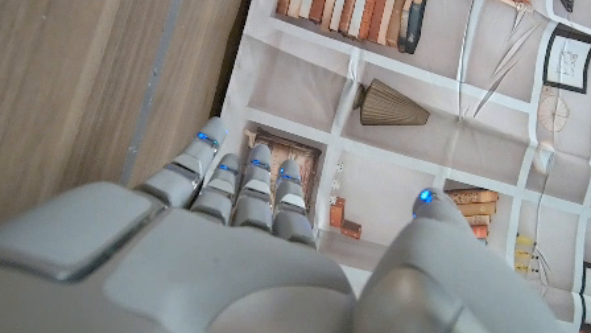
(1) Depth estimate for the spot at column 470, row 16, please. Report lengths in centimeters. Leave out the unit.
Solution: 51.4
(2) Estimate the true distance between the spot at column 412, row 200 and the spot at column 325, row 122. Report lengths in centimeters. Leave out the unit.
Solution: 19.9
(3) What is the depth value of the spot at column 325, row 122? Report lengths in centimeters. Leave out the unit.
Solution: 49.3
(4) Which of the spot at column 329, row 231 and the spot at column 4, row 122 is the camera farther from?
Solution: spot at column 329, row 231
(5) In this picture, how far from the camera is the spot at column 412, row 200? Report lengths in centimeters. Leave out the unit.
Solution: 50.6
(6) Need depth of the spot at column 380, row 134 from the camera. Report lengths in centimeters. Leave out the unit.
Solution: 50.5
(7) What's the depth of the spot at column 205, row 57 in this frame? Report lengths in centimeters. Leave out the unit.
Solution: 37.6
